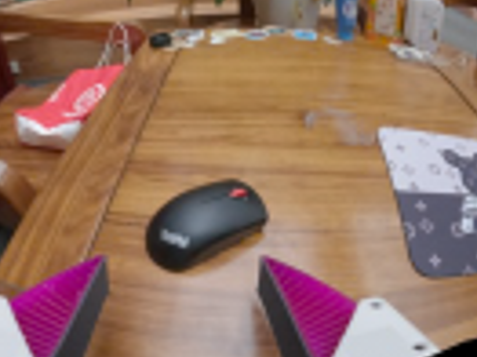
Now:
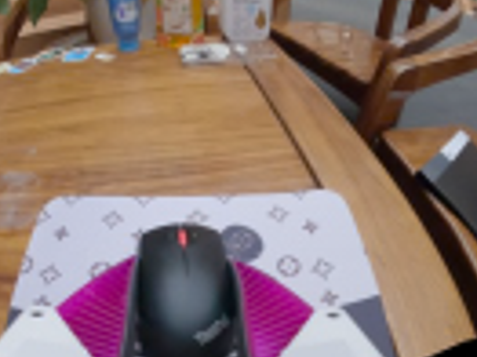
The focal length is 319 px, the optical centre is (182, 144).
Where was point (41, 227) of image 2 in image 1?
[386, 143]
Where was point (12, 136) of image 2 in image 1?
[305, 85]
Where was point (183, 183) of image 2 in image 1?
[444, 129]
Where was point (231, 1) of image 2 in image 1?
[419, 17]
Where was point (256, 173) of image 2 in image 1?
[473, 130]
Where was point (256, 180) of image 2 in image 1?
[474, 134]
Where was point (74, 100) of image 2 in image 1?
[337, 68]
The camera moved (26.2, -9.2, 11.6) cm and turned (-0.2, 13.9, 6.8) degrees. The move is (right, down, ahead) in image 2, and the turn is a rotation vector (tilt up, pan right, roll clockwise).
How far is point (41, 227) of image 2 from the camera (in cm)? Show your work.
In image 1: (386, 143)
Lens distortion: too large to triangulate
Depth ≈ 23.7 cm
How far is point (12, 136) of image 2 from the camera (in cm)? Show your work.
In image 1: (305, 85)
Lens distortion: too large to triangulate
Depth ≈ 34.4 cm
